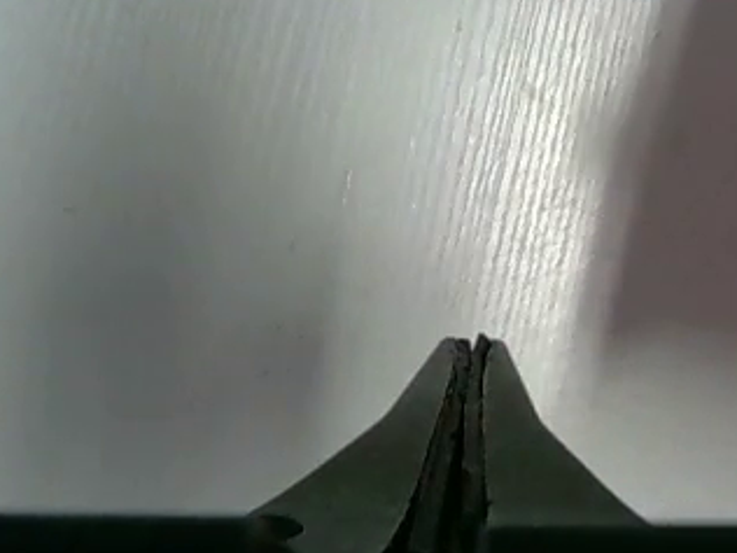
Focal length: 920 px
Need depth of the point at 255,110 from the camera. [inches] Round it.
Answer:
11
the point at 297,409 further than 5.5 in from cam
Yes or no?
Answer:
Yes
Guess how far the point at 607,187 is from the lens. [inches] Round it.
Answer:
11
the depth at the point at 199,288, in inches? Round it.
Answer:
11
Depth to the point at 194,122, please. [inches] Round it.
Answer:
11
